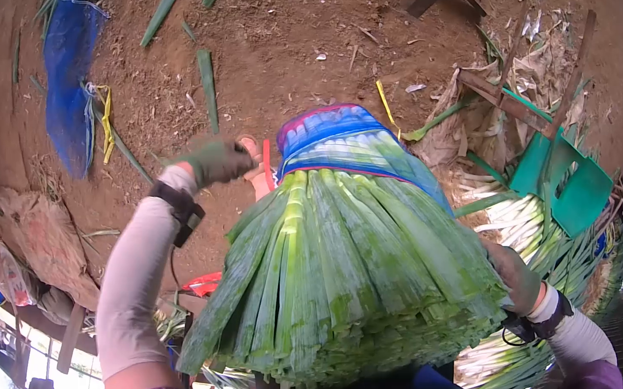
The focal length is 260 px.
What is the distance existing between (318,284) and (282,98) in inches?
22.15

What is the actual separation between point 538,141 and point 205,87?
1008mm

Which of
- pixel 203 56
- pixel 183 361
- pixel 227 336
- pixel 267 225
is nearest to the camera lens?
pixel 183 361

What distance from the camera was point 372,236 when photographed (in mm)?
239

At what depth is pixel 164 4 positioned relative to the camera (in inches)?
17.29

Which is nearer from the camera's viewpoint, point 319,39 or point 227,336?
point 227,336

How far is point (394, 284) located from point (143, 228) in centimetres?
27.0

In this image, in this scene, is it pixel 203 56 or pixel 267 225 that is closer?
pixel 267 225

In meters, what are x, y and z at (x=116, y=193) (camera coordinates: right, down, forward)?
(-0.781, -0.012, 0.829)

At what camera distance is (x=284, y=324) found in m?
0.23

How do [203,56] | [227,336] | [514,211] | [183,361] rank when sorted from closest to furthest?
[183,361]
[227,336]
[203,56]
[514,211]

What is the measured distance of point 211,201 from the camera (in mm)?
877

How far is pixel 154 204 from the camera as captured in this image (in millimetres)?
268

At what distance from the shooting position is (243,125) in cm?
71.8

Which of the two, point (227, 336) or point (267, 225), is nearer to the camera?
point (227, 336)

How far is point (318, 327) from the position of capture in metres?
0.21

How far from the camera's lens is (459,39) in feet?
1.97

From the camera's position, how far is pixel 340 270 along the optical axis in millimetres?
209

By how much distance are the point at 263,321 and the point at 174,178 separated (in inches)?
7.96

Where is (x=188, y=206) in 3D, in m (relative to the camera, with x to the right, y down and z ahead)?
(-0.160, 0.015, 0.312)

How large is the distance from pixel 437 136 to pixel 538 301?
2.342 ft

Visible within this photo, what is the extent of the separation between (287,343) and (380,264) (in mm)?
110

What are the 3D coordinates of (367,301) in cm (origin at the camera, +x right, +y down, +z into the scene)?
(4.0, 7.7, 17.3)
